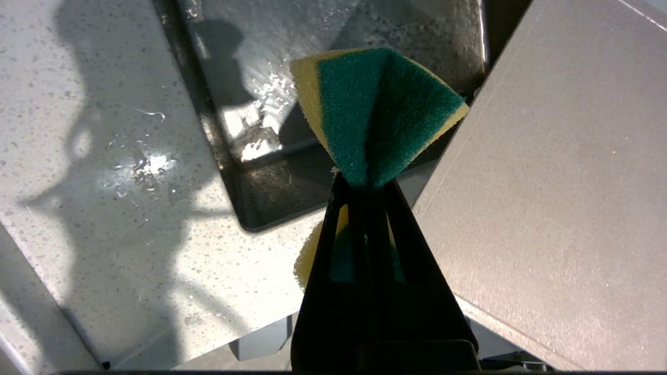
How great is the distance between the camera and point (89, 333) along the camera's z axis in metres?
0.293

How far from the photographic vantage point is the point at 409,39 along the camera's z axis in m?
0.546

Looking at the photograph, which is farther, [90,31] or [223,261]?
[223,261]

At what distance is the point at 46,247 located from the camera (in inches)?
10.43

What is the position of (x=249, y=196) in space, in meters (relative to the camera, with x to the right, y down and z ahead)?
(-0.096, 0.002, 0.403)

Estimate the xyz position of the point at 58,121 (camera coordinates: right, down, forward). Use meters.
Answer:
(-0.199, -0.054, 0.247)

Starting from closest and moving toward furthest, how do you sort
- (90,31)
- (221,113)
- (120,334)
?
1. (90,31)
2. (120,334)
3. (221,113)

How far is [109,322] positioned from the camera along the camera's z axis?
0.971 feet

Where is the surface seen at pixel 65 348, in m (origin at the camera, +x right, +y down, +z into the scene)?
(-0.209, 0.121, 0.267)

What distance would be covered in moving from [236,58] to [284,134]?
124mm

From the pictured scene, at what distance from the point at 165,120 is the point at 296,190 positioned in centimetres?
16.2

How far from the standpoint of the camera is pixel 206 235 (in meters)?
0.303

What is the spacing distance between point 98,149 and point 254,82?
269 millimetres

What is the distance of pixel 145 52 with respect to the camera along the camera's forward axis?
10.00 inches

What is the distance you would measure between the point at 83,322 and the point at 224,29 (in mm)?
386

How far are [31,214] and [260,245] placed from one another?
17.6 centimetres

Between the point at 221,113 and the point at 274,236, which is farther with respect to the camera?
the point at 221,113

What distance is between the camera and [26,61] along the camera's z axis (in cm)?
23.3

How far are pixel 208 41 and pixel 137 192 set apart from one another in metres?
0.275

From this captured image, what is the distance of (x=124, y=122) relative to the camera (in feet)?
0.856

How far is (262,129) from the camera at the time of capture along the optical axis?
50.3 centimetres

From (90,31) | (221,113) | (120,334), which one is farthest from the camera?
(221,113)

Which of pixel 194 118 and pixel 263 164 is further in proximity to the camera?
pixel 263 164
